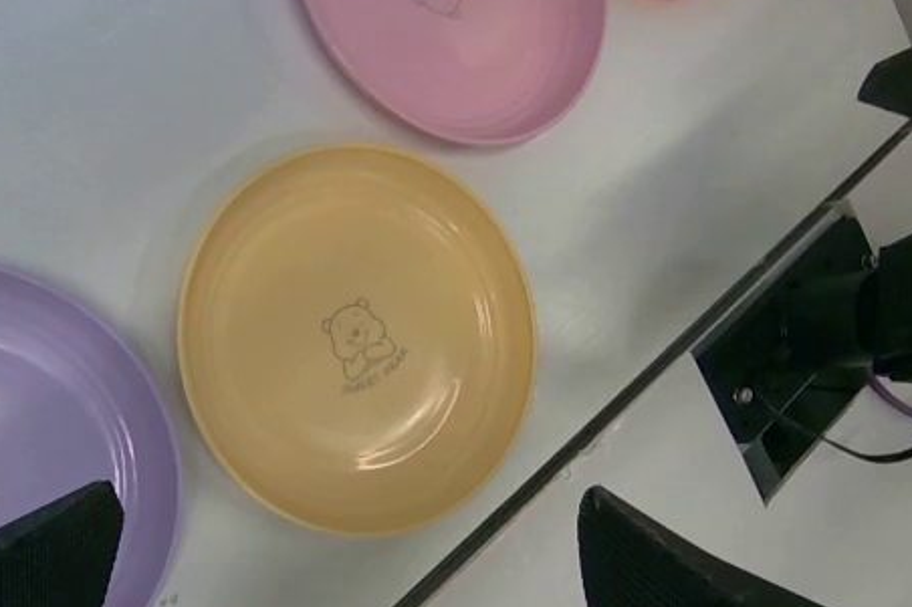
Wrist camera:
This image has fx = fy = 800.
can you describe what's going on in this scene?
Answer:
three plates in different pastel colors sit on a pale tabletop, with only the middle one fully in view. dark gripper fingers poke in from the bottom, and some black hardware with a cable is mounted on the right side past a dark seam.
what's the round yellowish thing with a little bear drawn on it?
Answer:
it's a shallow plate with a bear design in the middle.
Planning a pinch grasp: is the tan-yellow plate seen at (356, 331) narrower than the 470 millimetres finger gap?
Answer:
Yes
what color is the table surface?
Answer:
the table surface is white, or a light greyish white.
